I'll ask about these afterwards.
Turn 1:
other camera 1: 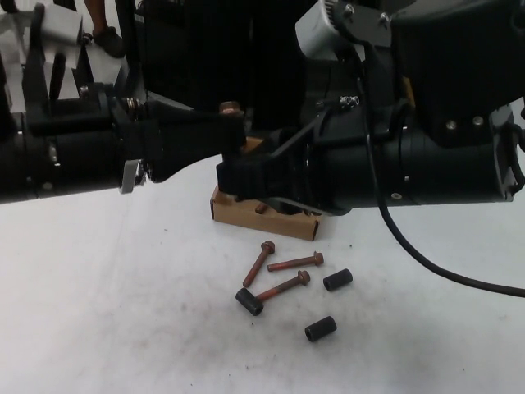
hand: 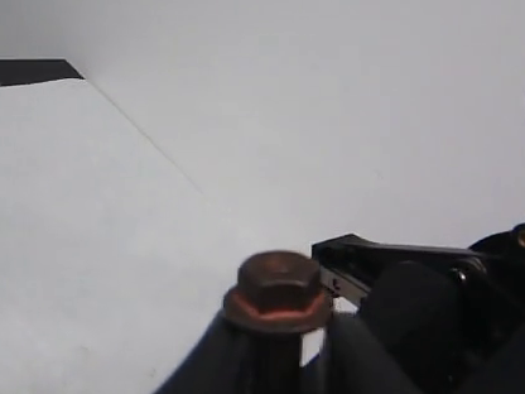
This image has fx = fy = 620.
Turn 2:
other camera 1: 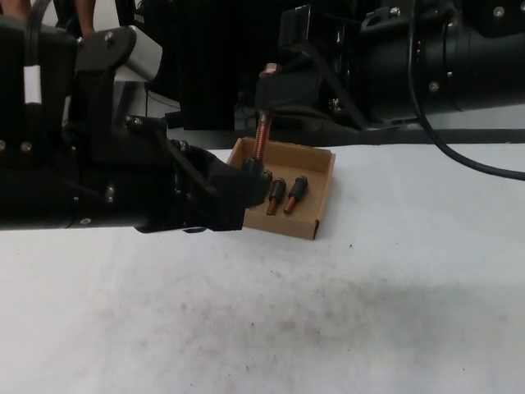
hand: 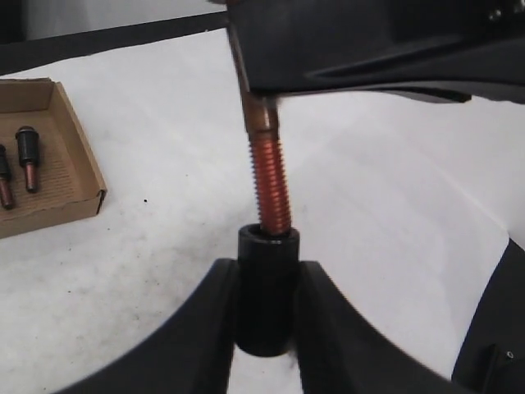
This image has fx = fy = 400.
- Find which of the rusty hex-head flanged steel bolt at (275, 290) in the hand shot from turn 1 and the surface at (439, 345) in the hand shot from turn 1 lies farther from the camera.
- the surface at (439, 345) in the hand shot from turn 1
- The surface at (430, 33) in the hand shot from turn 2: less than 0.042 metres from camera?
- no
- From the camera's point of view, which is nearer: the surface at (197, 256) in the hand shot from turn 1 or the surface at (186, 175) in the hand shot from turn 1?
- the surface at (197, 256) in the hand shot from turn 1
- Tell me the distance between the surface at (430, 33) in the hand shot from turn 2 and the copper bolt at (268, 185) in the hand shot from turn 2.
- 0.055 metres
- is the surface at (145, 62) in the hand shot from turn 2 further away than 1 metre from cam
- no
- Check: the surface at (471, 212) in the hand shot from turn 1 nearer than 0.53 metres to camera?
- no
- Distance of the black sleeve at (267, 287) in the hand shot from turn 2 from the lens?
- 0.109 metres
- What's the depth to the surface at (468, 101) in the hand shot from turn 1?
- 0.649 metres
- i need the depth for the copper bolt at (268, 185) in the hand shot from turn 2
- 0.110 metres
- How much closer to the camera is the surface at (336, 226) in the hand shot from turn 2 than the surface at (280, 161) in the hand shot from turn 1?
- 0.231 metres
